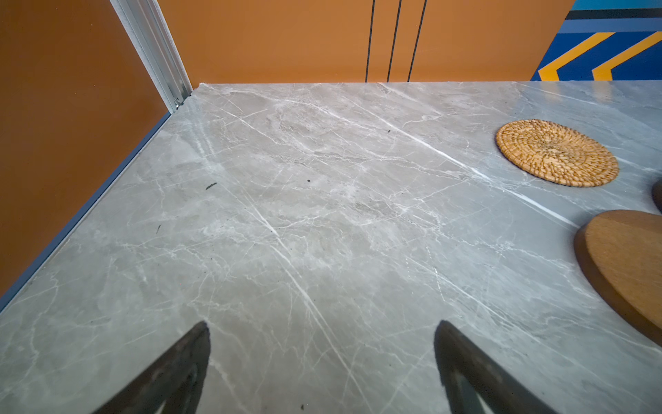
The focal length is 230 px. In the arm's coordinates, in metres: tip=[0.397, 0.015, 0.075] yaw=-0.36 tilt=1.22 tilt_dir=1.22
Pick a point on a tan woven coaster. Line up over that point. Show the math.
Tan woven coaster: at (555, 153)
Going straight down, the gripper lands at: (322, 369)
Error right in the picture ≈ 0.252 m
Error up in the picture ≈ 0.177 m
Picture right, in the arm's axes = (cos(yaw), sin(yaw)) = (cos(-0.36), sin(-0.36)) = (0.936, -0.352)
Picture up, in the arm's axes = (-sin(yaw), cos(yaw)) = (0.352, 0.936)
Move = error right × picture right + error up × picture up = 0.252 × (0.936, -0.352) + 0.177 × (0.352, 0.936) = (0.298, 0.077) m
Target = tip + move = (0.397, 0.015) + (0.298, 0.077) = (0.695, 0.092) m
Distance to move = √(0.298² + 0.077²) = 0.308 m
Lined up before the move (within 0.02 m)? 0.308 ≥ 0.02, so no
